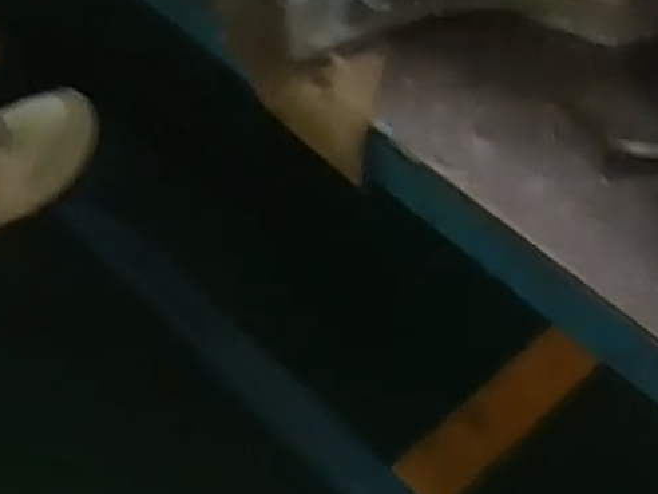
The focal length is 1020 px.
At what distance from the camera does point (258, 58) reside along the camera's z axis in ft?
2.064

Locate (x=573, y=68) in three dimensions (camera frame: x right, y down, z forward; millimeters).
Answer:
(159, -115, 660)

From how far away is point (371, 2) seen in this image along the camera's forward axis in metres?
0.622

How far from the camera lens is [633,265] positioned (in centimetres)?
54.4

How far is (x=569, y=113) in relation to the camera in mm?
627

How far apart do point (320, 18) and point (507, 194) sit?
0.508ft

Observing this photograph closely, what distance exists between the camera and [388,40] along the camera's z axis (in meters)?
0.656

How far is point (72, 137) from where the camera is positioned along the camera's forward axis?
1159 mm

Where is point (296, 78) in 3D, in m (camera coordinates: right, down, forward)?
(-0.018, -0.100, 0.619)

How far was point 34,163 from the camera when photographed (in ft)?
3.761

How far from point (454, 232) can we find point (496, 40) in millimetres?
146

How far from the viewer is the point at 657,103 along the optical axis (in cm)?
63.9

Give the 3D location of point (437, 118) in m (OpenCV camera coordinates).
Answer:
(0.065, -0.076, 0.609)

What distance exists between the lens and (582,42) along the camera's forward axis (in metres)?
0.683
